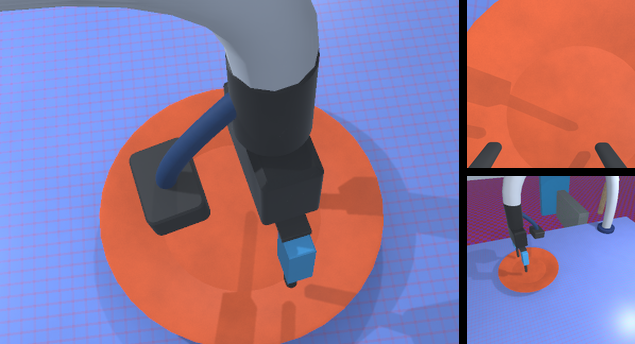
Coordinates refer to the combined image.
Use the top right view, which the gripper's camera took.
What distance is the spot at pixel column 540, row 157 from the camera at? about 14.4 centimeters
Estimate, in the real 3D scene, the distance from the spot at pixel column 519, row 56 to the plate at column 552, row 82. about 3.7 centimeters
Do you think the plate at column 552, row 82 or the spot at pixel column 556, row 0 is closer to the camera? the spot at pixel column 556, row 0
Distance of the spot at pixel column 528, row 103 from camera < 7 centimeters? no
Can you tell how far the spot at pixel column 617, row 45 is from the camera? about 12.6 centimeters
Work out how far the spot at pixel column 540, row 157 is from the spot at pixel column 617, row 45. about 12.7 centimeters
